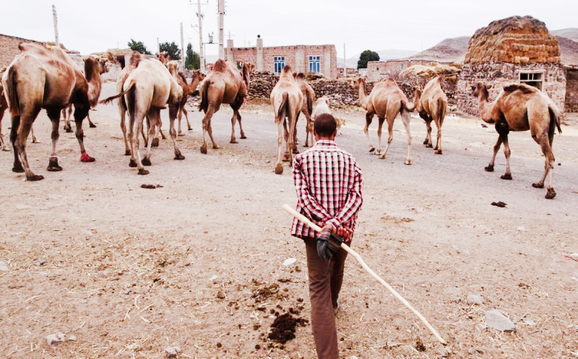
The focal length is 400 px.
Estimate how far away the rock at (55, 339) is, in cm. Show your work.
Edges: (46, 340), (65, 336)
Actual span ≈ 13.7 cm
Span in the image = √((65 - 46)² + (340 - 336)²) = 19 px
Distance = focal length × actual span / span in the image = 400 × 13.7 / 19 = 288.4 cm
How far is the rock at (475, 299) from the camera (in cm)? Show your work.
Edges: (466, 300), (481, 300)
Actual span ≈ 13.4 cm
Span in the image = 481 - 466 = 15 px
Distance = focal length × actual span / span in the image = 400 × 13.4 / 15 = 357.3 cm
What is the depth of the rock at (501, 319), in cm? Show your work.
Edges: (484, 313), (515, 329)
Actual span ≈ 27.8 cm
Span in the image = √((515 - 484)² + (329 - 313)²) = 35 px
Distance = focal length × actual span / span in the image = 400 × 27.8 / 35 = 317.7 cm
